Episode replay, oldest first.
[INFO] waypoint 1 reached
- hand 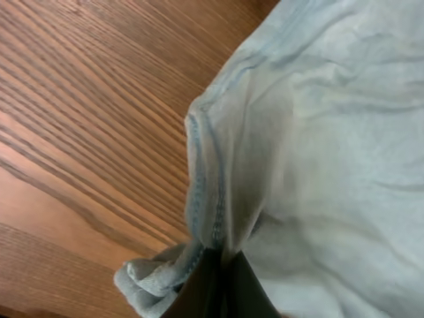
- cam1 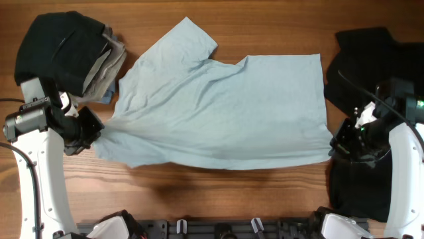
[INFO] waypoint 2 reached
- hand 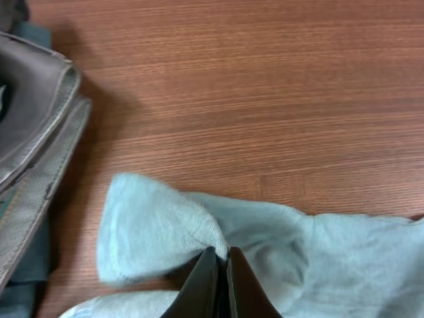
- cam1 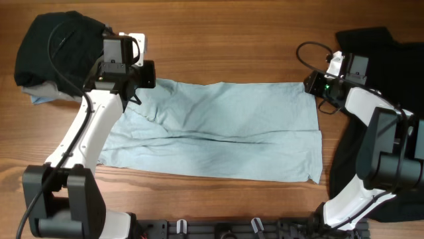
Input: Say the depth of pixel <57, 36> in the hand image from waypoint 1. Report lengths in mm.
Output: 198 millimetres.
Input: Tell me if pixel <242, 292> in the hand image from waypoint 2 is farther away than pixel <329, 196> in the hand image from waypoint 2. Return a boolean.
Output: False
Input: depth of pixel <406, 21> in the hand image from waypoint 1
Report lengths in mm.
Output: 189 millimetres.
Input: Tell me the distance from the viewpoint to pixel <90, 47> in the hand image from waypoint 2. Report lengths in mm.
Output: 261 millimetres.
